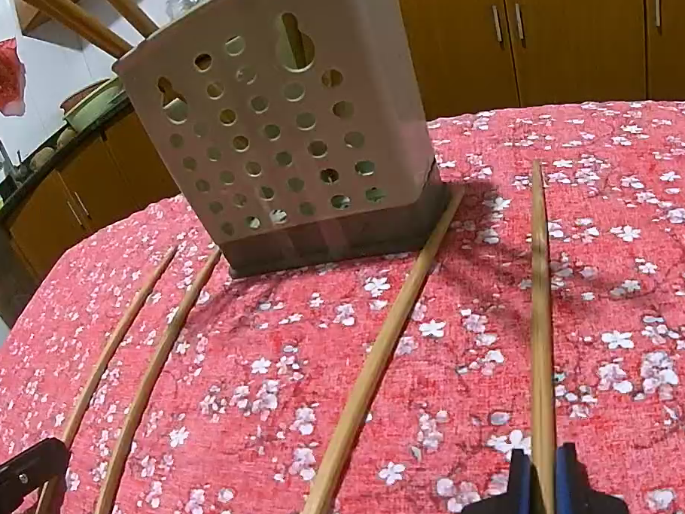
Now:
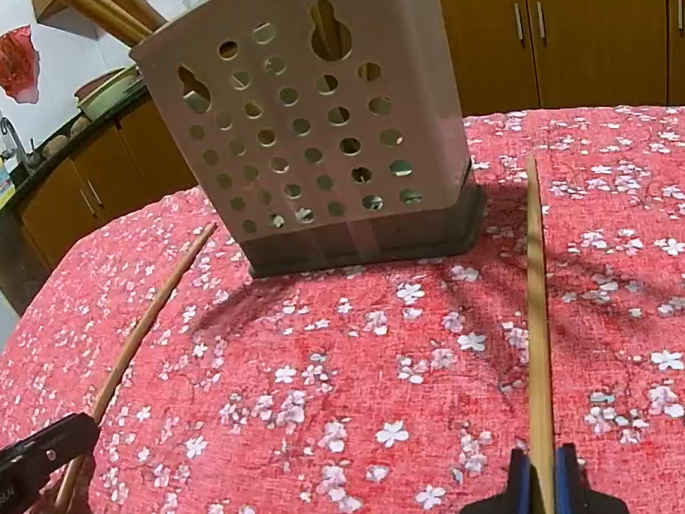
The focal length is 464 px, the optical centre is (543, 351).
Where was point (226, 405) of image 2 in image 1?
[207, 396]
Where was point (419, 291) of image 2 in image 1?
[385, 284]
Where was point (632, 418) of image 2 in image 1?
[581, 394]
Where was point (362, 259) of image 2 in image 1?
[333, 256]
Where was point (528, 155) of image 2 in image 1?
[493, 152]
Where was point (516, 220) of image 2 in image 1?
[478, 214]
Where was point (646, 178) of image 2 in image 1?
[606, 170]
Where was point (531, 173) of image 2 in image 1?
[495, 169]
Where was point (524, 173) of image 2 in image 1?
[488, 169]
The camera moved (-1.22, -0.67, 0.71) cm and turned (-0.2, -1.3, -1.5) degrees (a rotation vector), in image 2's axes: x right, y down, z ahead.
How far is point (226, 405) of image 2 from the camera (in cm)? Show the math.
Match in image 1: (207, 396)
Lens distortion: too large to triangulate
Depth by eye ≈ 15.8 cm
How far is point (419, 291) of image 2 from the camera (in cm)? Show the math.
Match in image 1: (385, 284)
Lens distortion: too large to triangulate
Depth by eye ≈ 18.7 cm
